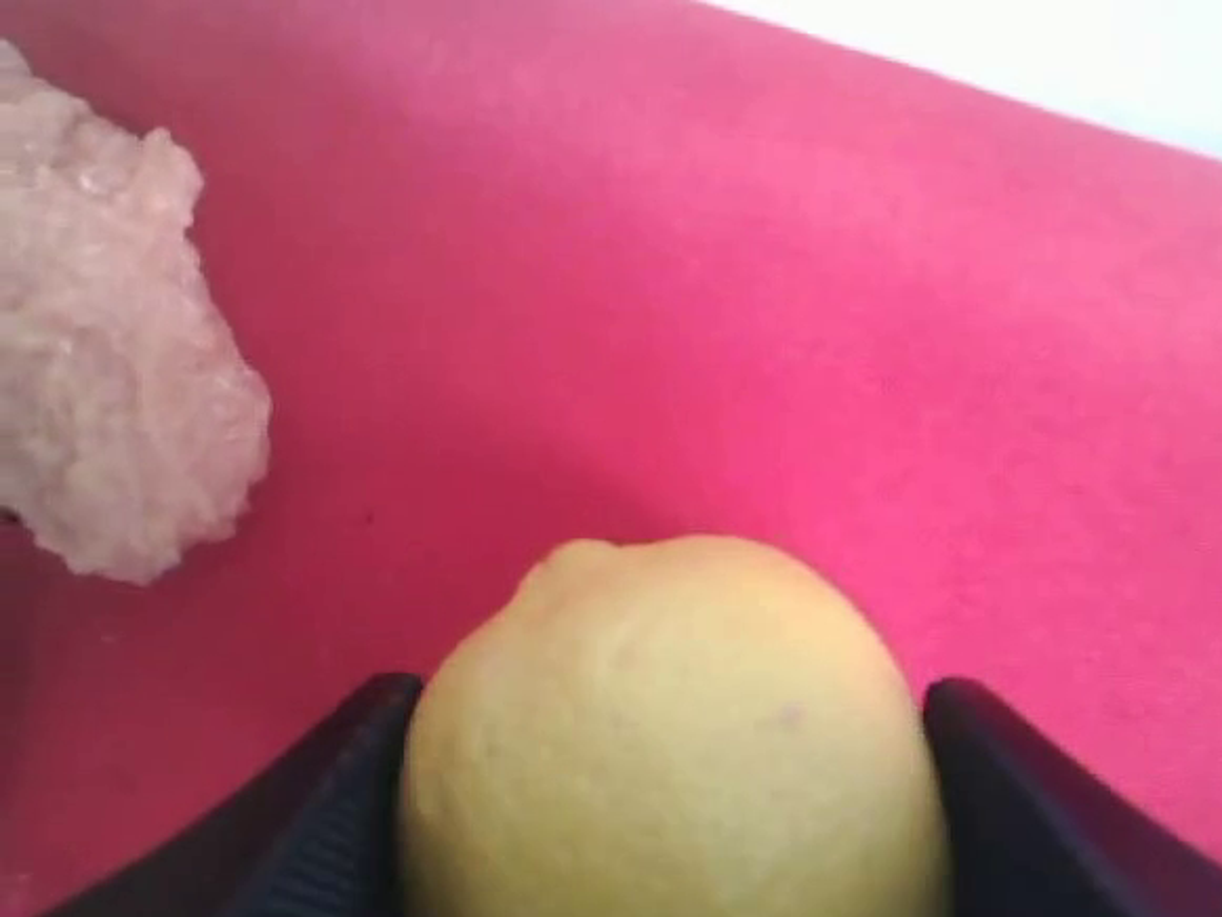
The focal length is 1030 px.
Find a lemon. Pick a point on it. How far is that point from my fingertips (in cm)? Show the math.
Where the fingertips would meet: at (682, 753), depth ~ 12.0 cm
Lemon: at (669, 798), depth ~ 8.6 cm
Forward = object depth - fingertip depth = 8.6 - 12.0 = -3.4 cm
Right of the fingertips ~ -0.1 cm
Down from the fingertips ~ -0.6 cm
Distance = sqrt(forward**2 + right**2 + down**2) = sqrt((-3.4)**2 + (-0.1)**2 + (-0.6)**2) = 3.5 cm
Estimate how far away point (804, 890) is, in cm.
8.6
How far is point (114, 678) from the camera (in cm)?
14.3
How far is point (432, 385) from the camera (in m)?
0.133
